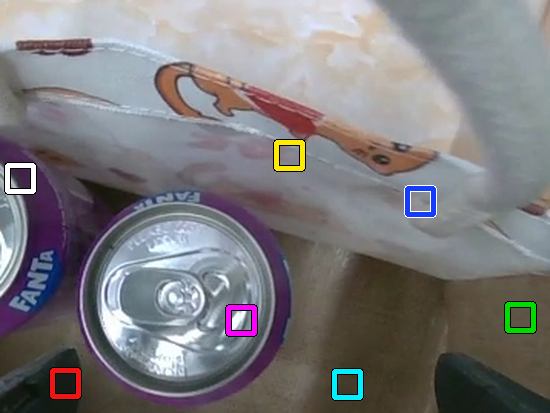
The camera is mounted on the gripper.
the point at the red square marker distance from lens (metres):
0.136
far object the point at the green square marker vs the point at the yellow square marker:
point at the green square marker
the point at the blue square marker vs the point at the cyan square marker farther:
point at the cyan square marker
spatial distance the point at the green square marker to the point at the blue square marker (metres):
0.067
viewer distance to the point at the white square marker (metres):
0.172
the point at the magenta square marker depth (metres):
0.164
